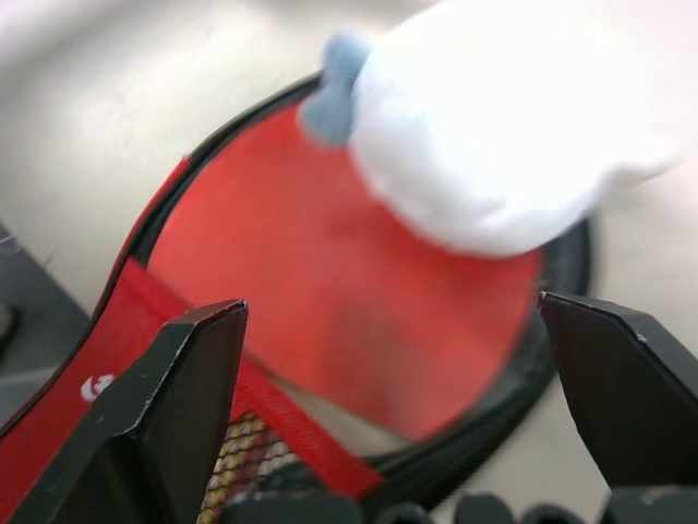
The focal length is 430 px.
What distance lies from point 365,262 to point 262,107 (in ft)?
0.314

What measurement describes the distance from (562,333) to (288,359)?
0.306ft

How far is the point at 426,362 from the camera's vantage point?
0.149 meters

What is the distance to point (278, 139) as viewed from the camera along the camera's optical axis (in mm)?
199

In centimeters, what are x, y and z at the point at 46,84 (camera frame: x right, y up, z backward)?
(-17.7, 10.5, -25.3)

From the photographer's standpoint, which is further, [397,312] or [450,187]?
[397,312]

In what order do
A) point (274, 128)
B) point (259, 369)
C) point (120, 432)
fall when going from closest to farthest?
point (120, 432) < point (259, 369) < point (274, 128)

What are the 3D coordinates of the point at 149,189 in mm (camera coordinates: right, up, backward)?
(-95, 36, -211)

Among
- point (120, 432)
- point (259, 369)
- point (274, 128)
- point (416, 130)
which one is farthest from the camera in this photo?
point (274, 128)

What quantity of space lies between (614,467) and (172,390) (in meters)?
0.076

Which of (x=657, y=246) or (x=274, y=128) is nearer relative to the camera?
(x=657, y=246)

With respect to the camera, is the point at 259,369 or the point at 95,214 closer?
the point at 259,369

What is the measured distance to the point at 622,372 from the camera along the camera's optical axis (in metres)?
0.074

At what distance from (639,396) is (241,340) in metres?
0.077

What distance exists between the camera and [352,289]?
16.3 cm

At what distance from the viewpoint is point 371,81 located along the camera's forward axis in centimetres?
12.8

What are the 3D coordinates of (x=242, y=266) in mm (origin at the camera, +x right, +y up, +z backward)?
(-41, -2, -174)

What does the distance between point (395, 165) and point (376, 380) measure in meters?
0.072

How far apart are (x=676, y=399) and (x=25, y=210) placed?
26.3 centimetres

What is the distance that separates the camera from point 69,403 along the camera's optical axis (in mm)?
153

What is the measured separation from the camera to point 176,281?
17.4 cm

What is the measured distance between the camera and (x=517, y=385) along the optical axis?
0.471 feet

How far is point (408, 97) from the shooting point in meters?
0.123
